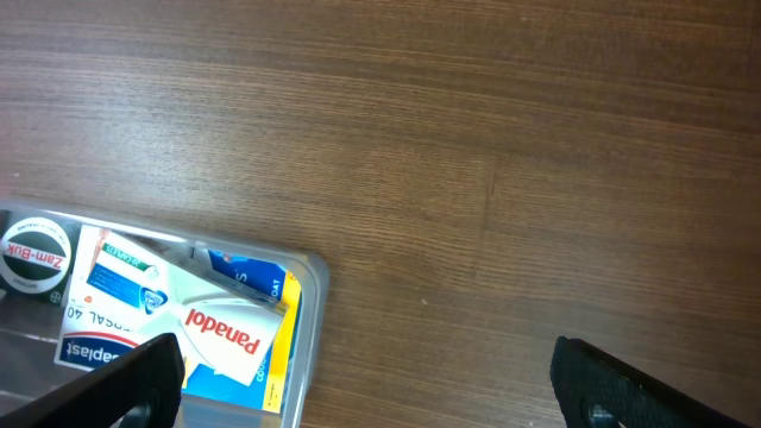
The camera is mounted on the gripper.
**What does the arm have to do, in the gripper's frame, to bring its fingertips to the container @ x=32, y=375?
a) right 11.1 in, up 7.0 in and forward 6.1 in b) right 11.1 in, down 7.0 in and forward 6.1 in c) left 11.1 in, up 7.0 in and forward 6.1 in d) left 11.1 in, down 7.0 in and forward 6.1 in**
d) left 11.1 in, down 7.0 in and forward 6.1 in

